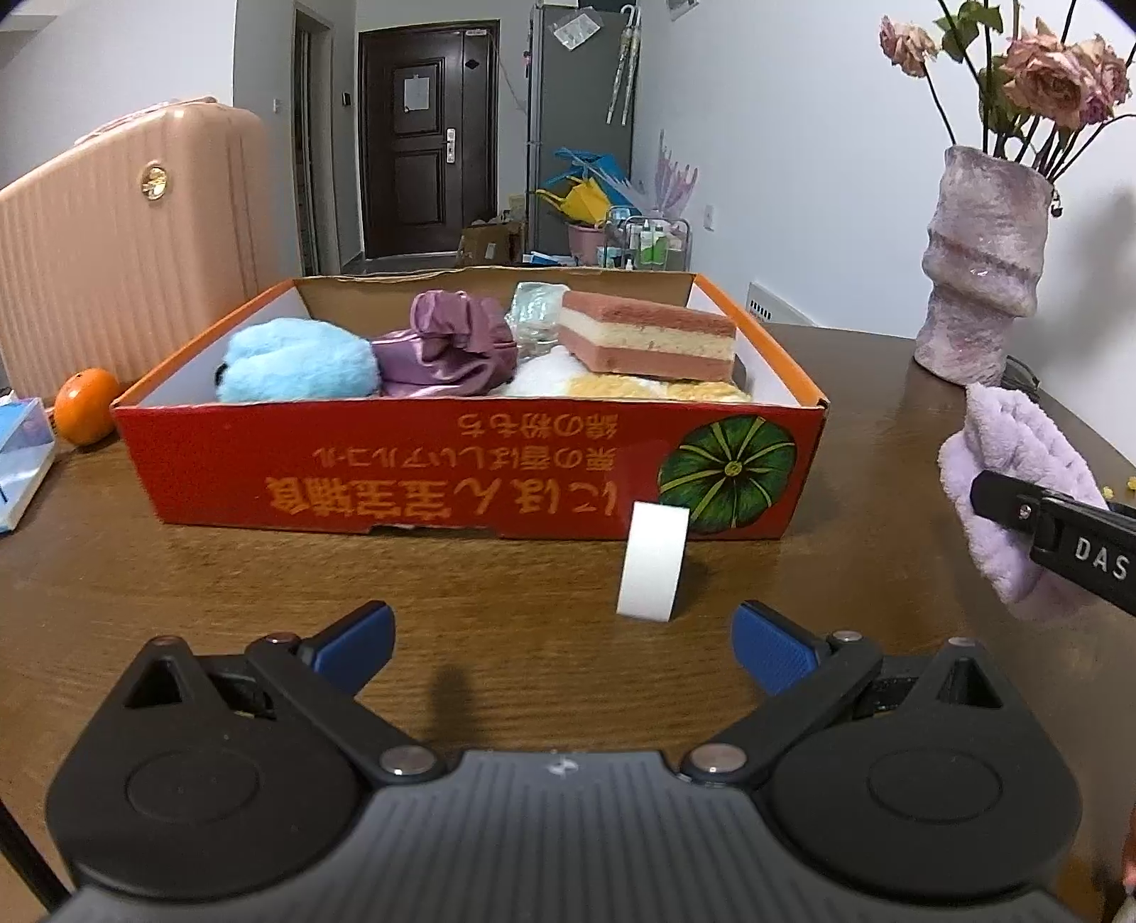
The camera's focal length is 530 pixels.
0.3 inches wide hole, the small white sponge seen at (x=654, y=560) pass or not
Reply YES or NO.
NO
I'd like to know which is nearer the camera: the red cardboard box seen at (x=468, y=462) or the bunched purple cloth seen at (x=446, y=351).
red cardboard box
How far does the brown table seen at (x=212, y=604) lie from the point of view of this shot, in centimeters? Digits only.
18.5
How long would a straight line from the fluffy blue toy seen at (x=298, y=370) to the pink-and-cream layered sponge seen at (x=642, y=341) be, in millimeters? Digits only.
159
